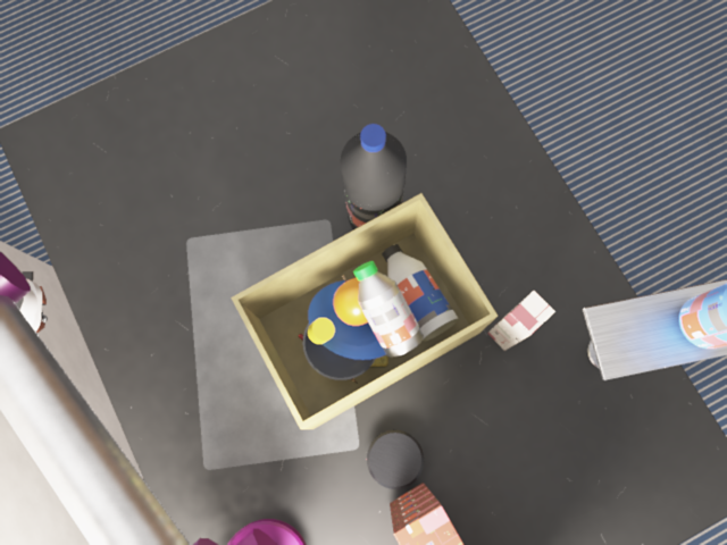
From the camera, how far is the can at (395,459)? 0.991m
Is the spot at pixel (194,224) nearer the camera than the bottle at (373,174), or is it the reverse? the bottle at (373,174)
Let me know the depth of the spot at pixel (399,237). 1.077m
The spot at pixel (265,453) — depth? 1.030m
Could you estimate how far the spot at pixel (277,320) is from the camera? 1.074m
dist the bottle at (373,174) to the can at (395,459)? 0.425m
